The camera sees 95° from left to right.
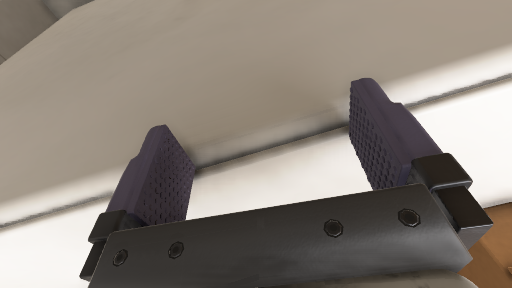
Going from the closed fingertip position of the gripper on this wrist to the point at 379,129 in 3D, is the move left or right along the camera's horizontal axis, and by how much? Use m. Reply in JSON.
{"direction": "right", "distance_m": 0.043}

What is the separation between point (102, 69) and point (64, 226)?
0.214 meters

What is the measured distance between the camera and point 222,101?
0.178 metres

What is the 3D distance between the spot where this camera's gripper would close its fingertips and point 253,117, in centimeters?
2.7

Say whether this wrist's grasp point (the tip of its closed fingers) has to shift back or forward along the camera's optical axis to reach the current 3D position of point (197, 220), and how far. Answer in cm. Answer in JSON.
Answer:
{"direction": "back", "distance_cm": 6.0}

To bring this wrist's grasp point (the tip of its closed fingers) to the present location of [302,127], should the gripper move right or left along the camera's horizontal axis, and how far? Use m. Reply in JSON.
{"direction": "right", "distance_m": 0.026}

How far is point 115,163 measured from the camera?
0.165m

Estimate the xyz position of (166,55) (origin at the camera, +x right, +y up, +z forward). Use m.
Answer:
(-0.103, 0.102, 0.272)

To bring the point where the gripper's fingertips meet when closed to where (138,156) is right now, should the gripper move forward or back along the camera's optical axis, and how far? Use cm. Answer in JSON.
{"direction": "back", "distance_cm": 2.1}

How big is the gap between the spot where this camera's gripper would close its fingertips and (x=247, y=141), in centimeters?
2.1

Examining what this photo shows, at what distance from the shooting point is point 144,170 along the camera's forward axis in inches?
4.08

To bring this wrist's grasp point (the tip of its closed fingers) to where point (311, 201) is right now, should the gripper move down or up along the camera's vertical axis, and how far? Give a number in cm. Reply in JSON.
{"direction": "down", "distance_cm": 2.4}

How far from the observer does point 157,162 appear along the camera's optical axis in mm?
110

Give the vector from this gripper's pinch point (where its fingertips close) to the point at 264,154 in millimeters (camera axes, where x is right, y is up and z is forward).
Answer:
(2, -14, 14)

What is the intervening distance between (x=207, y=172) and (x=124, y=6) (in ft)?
1.941

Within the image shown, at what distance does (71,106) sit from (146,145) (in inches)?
8.06

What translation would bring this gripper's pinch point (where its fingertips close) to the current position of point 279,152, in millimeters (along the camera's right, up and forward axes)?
(11, -13, 13)

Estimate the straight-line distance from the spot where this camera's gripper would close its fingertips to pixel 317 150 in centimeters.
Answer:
3.9

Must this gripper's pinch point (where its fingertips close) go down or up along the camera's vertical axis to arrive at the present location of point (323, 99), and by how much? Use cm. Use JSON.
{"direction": "up", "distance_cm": 2.0}

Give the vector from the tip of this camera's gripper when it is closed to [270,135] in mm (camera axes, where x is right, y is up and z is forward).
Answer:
(6, -2, 17)
